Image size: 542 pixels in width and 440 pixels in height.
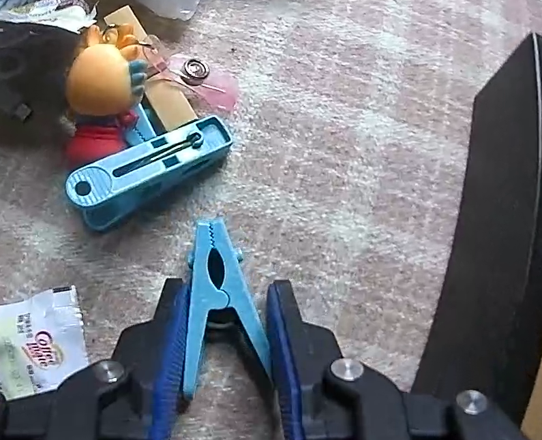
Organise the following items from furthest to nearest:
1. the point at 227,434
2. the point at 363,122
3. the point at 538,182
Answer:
the point at 363,122
the point at 227,434
the point at 538,182

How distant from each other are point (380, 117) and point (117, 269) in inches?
4.18

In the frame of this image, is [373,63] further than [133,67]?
Yes

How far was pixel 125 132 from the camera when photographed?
12.0cm

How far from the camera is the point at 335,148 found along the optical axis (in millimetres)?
144

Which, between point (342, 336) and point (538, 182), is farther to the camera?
point (342, 336)

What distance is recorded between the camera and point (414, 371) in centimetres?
12.9

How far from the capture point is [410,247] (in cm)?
13.8

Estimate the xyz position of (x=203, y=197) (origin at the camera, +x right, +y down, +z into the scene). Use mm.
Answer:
(-22, -7, 137)

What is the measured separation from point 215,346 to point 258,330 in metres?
0.02

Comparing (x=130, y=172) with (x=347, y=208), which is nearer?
(x=130, y=172)

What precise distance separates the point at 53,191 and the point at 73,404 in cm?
9.0

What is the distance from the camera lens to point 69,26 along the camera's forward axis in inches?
4.37

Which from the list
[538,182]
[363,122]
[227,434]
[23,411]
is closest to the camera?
[23,411]

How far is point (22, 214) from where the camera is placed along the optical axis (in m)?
0.13

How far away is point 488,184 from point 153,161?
4.22 inches

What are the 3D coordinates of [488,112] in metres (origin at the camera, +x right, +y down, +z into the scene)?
(0.081, -0.037, 0.136)

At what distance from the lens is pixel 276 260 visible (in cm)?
13.4

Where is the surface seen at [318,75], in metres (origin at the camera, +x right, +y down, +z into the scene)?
(0.018, -0.053, 0.150)

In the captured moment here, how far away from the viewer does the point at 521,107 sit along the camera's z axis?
112mm

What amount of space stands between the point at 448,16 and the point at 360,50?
0.05 meters

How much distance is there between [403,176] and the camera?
0.469ft
